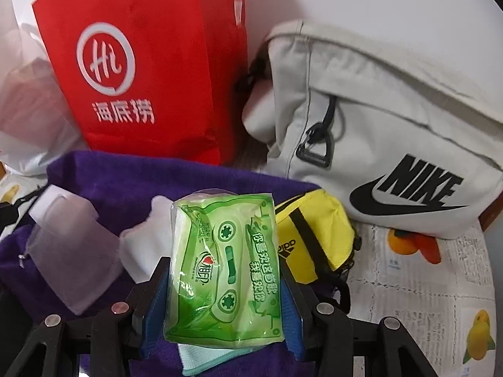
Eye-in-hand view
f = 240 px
Prompt: A person facing toward the camera: which side of the green tissue pack is the yellow pouch on for them, left or right?
Response: left

Prompt: Hauling the green tissue pack over to the yellow pouch, which side of the green tissue pack is the trailing side, left or right?
Response: left

Prompt: Swinging the camera left or right would put the grey Nike bag at (356, 116) closer to the centre of view. Which is it?
Response: right

Prompt: First claim: the yellow pouch is nearer the camera than the green tissue pack. Second claim: the green tissue pack is nearer the camera than the yellow pouch. Which is true, the first claim or the second claim?
Response: the second claim

